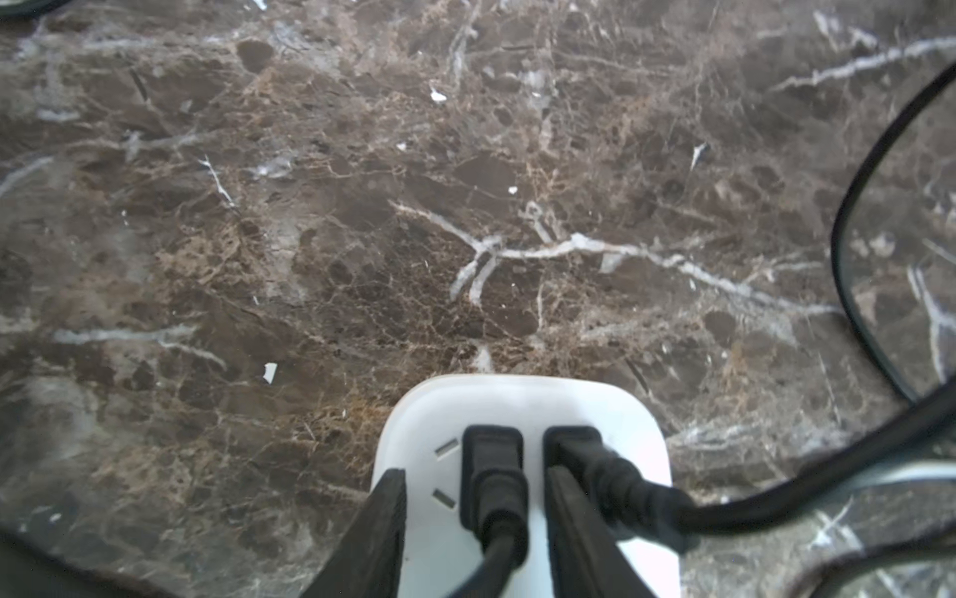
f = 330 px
[request] how far to the black plug @ (493, 495) from the fingertips
Give it in centimeters.
[reply] 1.7
